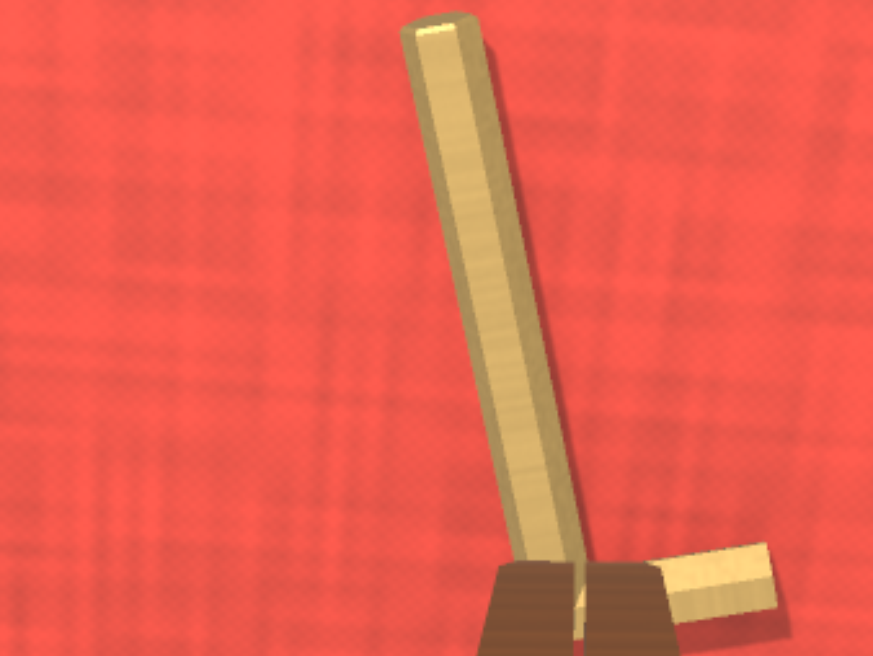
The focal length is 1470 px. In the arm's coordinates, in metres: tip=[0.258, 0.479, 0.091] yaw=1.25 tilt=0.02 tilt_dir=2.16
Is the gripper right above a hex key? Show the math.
Hex key: pixel (517, 334)
Going straight down, the gripper lands at: (577, 368)
Gap right in the picture ~ -0.005 m
Gap up in the picture ~ 0.007 m
Picture right, in the arm's axes = (cos(yaw), sin(yaw)) = (cos(1.25), sin(1.25)) = (0.315, 0.949)
Picture up, in the arm's axes = (-sin(yaw), cos(yaw)) = (-0.949, 0.315)
Move = gap right * picture right + gap up * picture up = -0.005 * (0.315, 0.949) + 0.007 * (-0.949, 0.315) = (-0.008, -0.003) m
Goal = tip + move = (0.258, 0.479) + (-0.008, -0.003) = (0.250, 0.476) m
Length of the move = sqrt((-0.008)**2 + (-0.003)**2) = 0.009 m
Lined up (within 0.02 m)? 0.009 < 0.02, so yes
